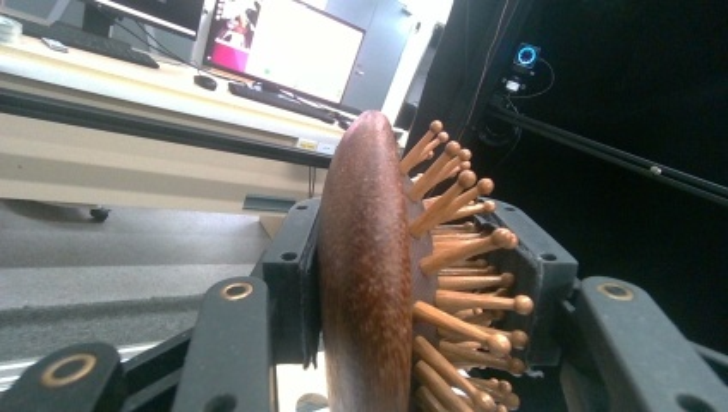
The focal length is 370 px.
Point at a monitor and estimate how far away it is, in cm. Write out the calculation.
Location: (282, 45)
Edge pixels: (211, 20), (353, 67)
Apparent size = sqrt((353 - 211)^2 + (67 - 20)^2) = 150 px
Physical size ≈ 61.0 cm
Distance from the camera = focal length * physical size / apparent size = 370 * 61.0 / 150 = 150.5 cm
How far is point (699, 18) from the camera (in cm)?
96.0
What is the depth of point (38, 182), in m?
1.064
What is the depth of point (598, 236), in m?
1.115
